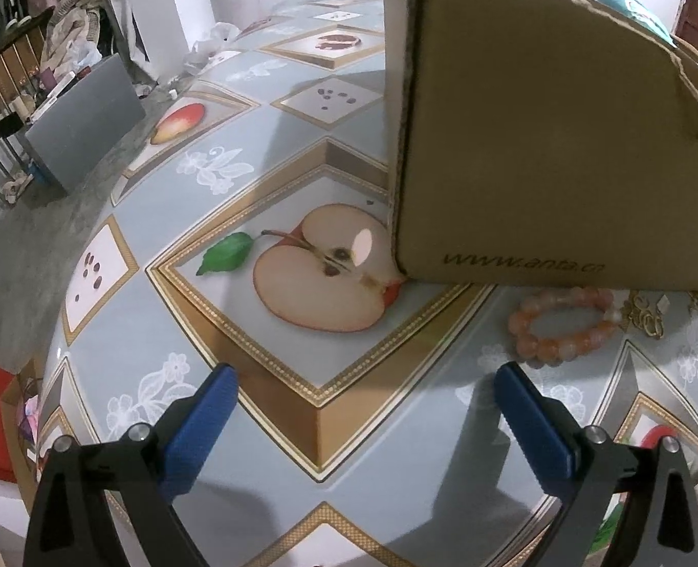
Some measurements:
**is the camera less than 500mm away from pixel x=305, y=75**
Yes

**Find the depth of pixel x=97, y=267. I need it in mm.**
147

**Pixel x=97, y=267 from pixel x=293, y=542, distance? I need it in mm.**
179

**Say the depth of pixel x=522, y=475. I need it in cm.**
9.1

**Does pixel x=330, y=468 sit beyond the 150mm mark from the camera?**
No

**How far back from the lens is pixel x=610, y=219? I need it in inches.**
3.1

